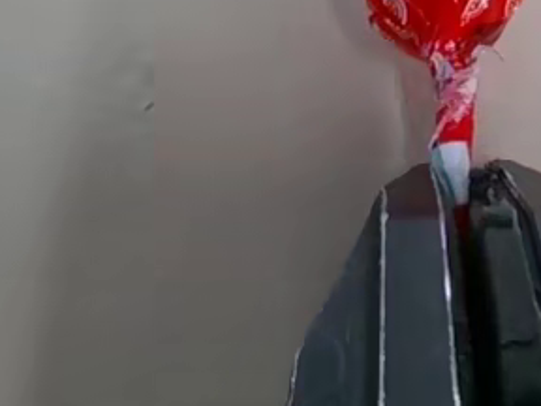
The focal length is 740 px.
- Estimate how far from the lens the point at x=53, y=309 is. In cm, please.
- Roughly 11 centimetres.
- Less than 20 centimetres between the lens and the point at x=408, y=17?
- Yes
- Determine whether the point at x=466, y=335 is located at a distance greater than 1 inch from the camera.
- Yes
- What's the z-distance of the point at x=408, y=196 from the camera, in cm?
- It's about 8 centimetres away.
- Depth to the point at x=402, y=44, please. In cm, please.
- Somewhere near 11 centimetres.
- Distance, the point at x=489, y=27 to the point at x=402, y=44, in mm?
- Around 13 millimetres.
